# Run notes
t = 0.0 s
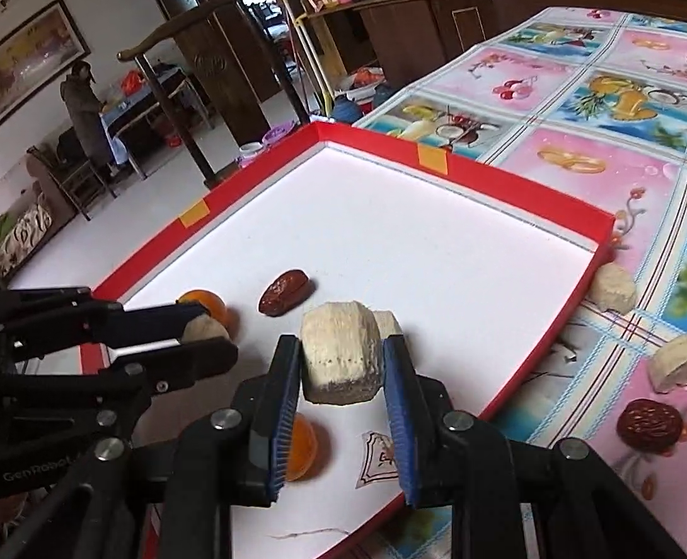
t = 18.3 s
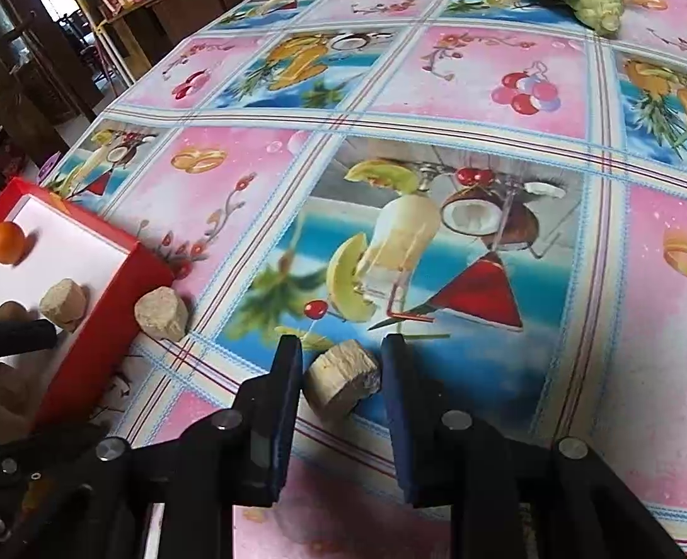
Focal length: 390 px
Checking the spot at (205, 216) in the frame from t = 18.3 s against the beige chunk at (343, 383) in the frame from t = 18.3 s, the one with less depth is the beige chunk at (343, 383) in the frame from t = 18.3 s.
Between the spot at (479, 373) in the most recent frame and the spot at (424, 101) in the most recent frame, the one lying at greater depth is the spot at (424, 101) in the most recent frame.
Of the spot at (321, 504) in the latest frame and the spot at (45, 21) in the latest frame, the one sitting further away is the spot at (45, 21) in the latest frame.
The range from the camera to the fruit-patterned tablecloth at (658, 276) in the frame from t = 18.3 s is 4 in.
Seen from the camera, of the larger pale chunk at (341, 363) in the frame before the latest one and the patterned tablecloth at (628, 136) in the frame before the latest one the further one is the patterned tablecloth.
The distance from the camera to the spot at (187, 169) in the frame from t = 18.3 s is 9 in.
